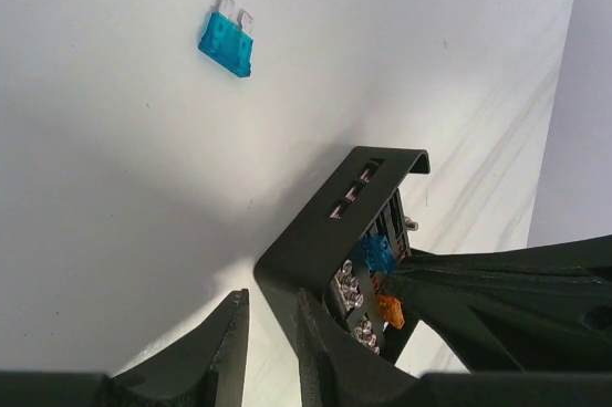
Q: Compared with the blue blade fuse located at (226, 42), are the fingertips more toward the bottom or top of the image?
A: The fingertips are nearer the bottom of the image than the blue blade fuse located at (226, 42).
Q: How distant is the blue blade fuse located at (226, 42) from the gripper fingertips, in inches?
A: Distance is 3.2 in.
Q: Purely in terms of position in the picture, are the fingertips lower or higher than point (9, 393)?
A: In the picture, the fingertips appear higher than point (9, 393).
